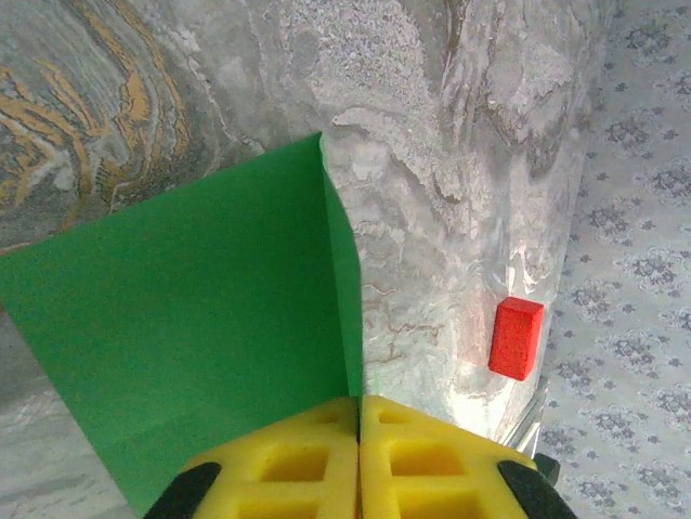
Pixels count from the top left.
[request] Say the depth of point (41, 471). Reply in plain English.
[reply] Roughly 9.5cm from the viewpoint.
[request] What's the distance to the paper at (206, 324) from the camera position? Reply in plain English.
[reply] I'd estimate 11.5cm.
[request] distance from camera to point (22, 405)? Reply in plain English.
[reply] About 8.9cm.
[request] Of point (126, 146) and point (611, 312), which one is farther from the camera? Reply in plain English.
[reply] That would be point (611, 312).
